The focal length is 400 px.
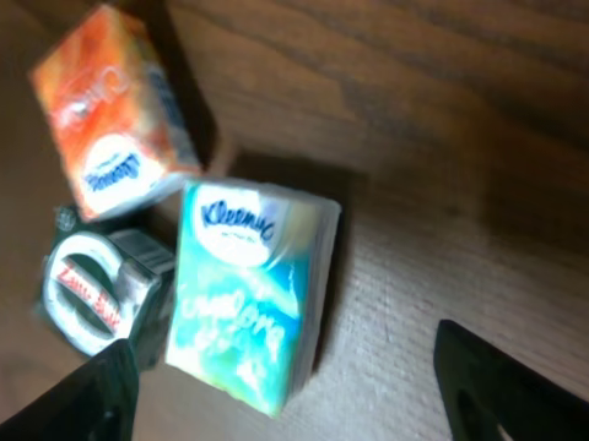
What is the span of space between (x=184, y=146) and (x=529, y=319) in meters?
0.131

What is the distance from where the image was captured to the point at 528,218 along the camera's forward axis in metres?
0.120

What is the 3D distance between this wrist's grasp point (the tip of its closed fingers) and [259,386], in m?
0.042

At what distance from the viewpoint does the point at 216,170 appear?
0.163 m

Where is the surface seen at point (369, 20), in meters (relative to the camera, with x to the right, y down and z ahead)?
(0.025, -0.066, 0.131)

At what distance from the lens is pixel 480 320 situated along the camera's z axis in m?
0.128

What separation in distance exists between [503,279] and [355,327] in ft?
0.168

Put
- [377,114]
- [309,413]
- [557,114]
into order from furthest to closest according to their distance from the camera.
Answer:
[309,413]
[377,114]
[557,114]

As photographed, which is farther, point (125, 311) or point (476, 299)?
point (125, 311)

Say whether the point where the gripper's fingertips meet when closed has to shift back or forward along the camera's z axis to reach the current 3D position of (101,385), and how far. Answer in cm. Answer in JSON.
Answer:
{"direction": "back", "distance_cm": 1.8}

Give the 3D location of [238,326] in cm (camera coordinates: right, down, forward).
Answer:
(-1.9, 3.5, 13.1)

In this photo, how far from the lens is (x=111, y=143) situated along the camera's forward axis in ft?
0.480

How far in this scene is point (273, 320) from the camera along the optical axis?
0.125 m

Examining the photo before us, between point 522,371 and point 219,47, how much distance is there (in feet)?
0.476

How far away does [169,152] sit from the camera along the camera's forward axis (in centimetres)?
14.5

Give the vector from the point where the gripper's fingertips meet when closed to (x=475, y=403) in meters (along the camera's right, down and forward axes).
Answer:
(0.042, 0.003, -0.012)

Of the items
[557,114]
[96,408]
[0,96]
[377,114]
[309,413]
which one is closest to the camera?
[96,408]

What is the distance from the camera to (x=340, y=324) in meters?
0.148

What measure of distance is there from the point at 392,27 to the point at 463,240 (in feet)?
0.235

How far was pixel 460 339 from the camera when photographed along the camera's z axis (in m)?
0.085

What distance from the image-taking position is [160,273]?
0.157 meters

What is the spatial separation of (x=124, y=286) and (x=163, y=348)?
4.5 cm

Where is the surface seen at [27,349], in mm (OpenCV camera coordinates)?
(-165, 80, 235)

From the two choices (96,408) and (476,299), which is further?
(476,299)

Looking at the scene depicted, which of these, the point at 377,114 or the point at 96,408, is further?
the point at 377,114

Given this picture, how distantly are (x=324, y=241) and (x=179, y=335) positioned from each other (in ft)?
0.210

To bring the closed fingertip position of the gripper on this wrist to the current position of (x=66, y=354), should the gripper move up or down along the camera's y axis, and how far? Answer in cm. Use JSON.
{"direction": "down", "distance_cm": 4.3}
